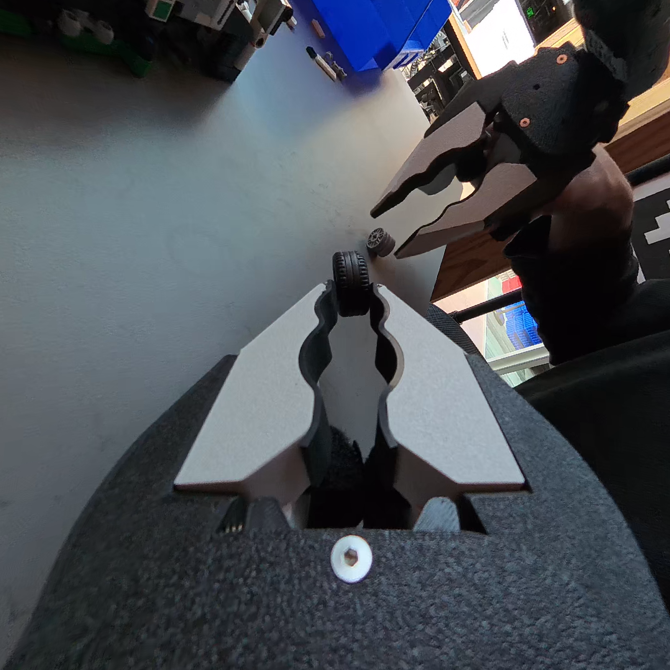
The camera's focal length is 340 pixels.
At what distance from the camera does the point at (465,58) appear? Tell me briefly.
=> 214.5 cm or so.
Measured from the camera, is the point at (551,485) farther than the point at (294,110)? Answer yes or no.
=> No
Say the depth of the point at (548,276). Tell me briefly.
=> About 29.9 cm from the camera.
How far apart, point to point, are the point at (548,276) and the point at (216,351)? Tell me briefly.
=> Straight line: 30.0 cm.
What distance separates the point at (301,510) from the camera? Tell me briefly.
=> Looks like 14.7 cm.
Quick one: depth of the point at (216,351)? Tell me briefly.
=> About 14.1 cm.
How far is the point at (395,25) from where the picture was taken? Tell me briefly.
=> Around 32.9 cm.
Estimate the true distance between the point at (465,58) and the point at (301,510). Tell me briefly.
=> It comes to 291.7 cm.
